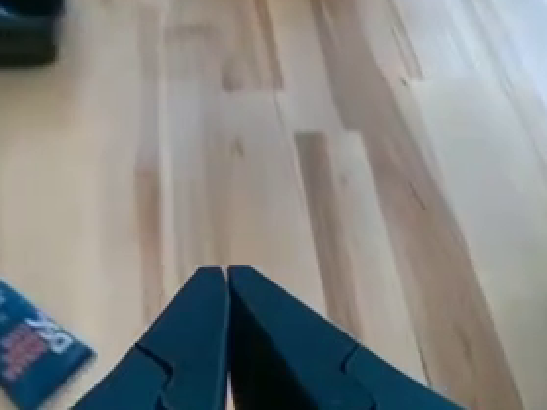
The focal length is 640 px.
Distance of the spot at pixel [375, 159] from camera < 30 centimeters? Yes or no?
No
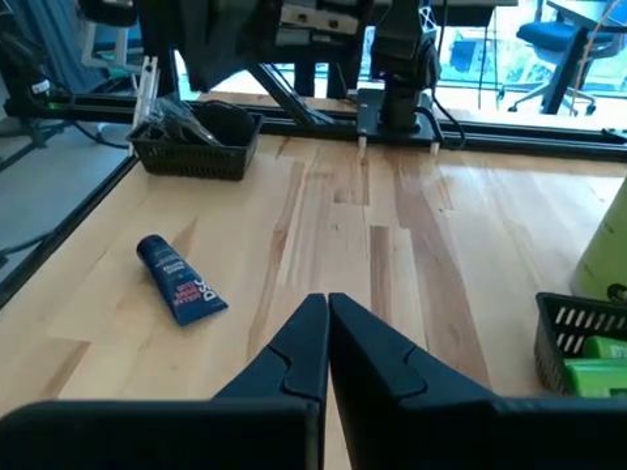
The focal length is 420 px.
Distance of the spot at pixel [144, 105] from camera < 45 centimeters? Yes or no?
No
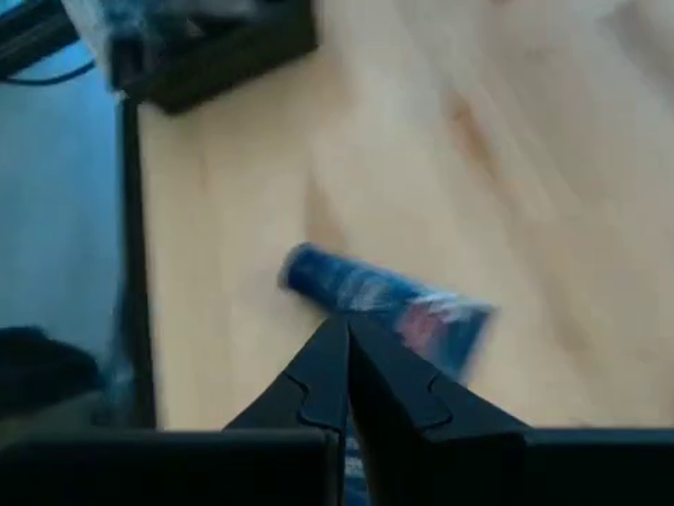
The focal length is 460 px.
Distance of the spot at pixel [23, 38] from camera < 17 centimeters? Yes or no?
No
